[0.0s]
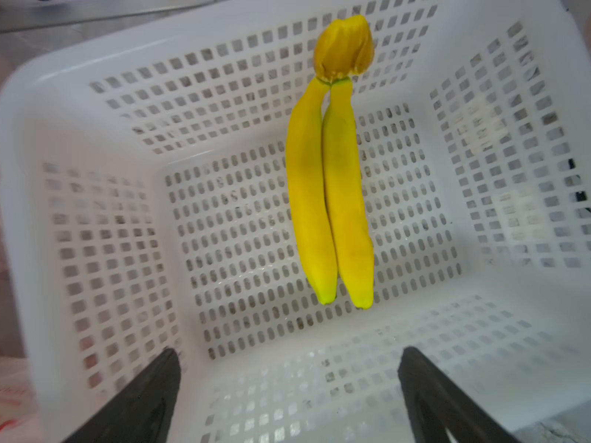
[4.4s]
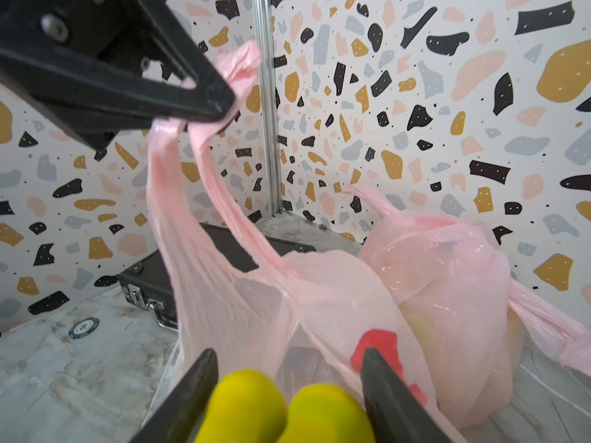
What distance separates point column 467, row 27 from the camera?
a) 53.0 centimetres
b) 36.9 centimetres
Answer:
b)
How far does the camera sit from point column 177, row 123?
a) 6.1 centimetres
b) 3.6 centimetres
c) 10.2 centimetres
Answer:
c)
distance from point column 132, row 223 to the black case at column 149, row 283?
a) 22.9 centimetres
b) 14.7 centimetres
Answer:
a)
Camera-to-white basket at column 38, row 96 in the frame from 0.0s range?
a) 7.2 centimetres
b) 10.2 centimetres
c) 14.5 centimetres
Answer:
c)
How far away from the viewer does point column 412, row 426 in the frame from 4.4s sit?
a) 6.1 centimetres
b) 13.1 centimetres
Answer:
a)
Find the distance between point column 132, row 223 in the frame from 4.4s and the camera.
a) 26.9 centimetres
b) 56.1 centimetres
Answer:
b)
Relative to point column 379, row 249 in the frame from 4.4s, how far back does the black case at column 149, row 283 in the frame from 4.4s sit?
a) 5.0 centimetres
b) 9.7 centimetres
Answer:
b)
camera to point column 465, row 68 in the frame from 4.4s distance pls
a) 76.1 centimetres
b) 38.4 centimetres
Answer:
b)
